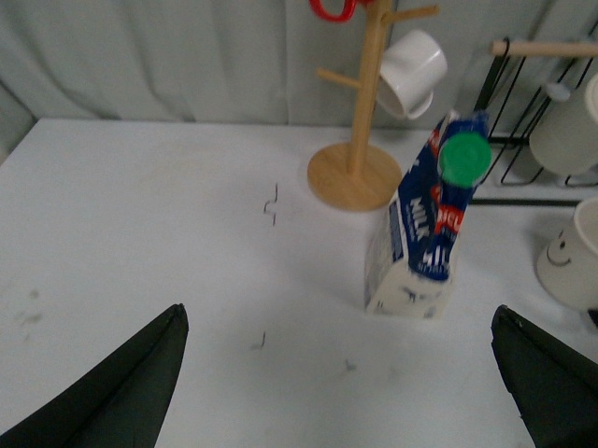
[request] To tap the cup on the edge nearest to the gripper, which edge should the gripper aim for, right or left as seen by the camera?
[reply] left
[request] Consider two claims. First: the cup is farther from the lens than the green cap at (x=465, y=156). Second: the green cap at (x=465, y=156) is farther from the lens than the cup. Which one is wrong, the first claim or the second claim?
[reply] the second claim
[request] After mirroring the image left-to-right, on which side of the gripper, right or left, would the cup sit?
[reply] left
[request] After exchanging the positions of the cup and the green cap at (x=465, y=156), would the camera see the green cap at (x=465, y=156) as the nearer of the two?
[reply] no
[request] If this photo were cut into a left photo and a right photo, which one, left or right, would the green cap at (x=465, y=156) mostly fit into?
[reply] right
